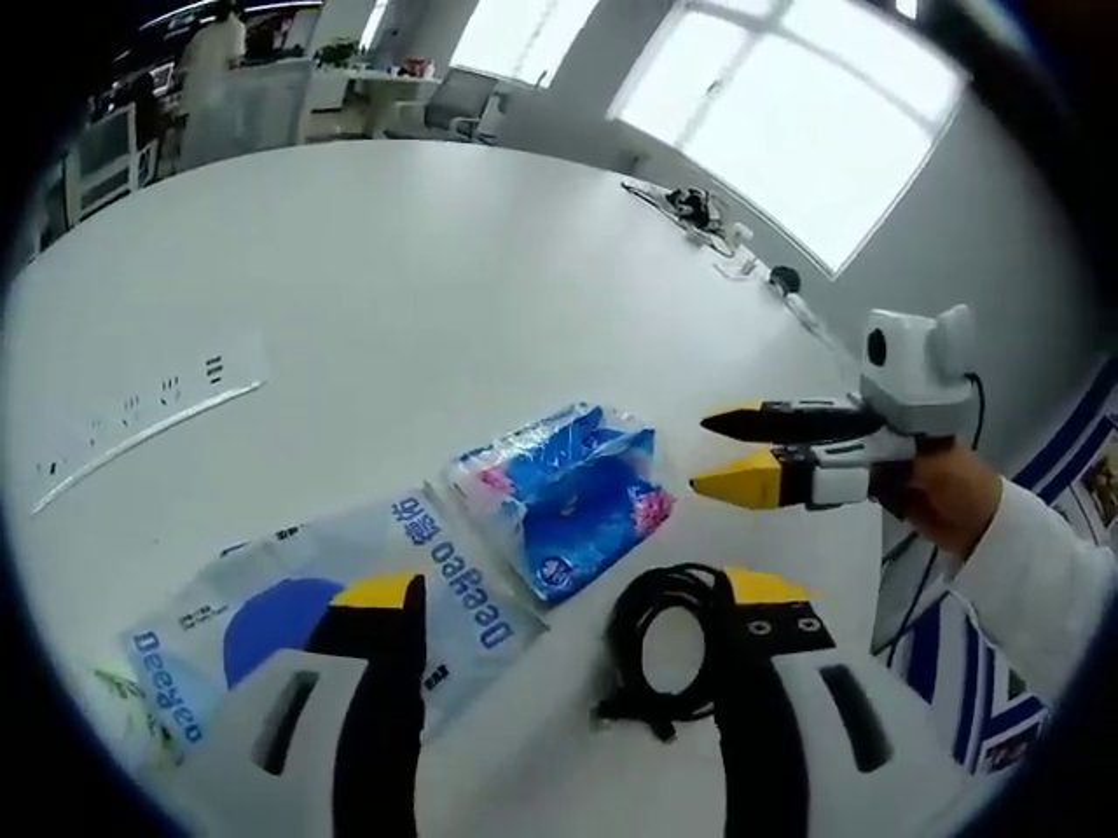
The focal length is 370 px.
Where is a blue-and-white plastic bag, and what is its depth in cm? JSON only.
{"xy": [565, 493], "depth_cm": 21.0}
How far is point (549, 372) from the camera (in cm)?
31.0
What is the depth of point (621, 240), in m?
0.604
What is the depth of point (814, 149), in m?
1.204
